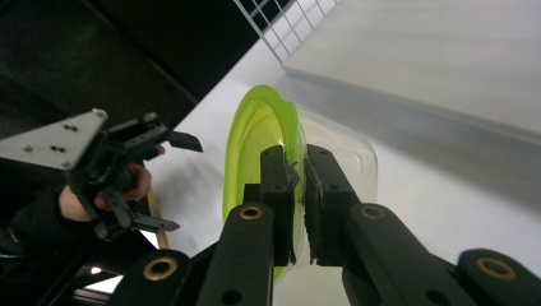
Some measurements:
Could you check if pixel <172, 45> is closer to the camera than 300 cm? yes
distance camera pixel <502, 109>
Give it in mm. 177 mm
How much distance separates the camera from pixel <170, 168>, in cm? 43.2 cm
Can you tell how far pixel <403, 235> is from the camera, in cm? 6.1 cm
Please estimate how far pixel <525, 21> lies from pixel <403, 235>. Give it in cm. 23.8 cm
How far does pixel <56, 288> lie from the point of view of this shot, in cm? 43.2 cm
